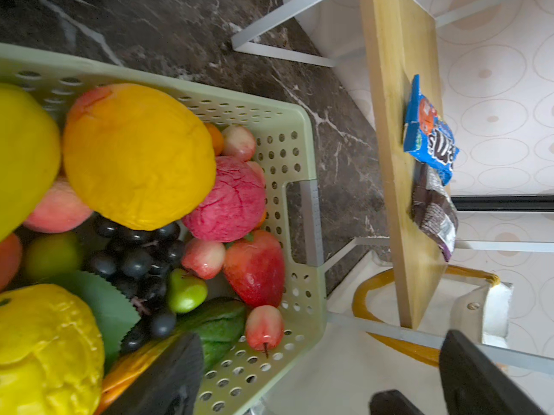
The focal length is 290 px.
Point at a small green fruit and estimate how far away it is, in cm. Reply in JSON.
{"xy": [187, 294], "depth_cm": 22.4}
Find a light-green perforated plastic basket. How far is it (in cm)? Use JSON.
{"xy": [289, 160], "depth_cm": 28.2}
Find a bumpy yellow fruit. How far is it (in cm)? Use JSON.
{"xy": [7, 368], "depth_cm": 11.1}
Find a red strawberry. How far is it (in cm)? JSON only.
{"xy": [255, 263], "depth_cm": 25.7}
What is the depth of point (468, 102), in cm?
49.9
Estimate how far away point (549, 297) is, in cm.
64.4
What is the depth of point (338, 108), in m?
0.48
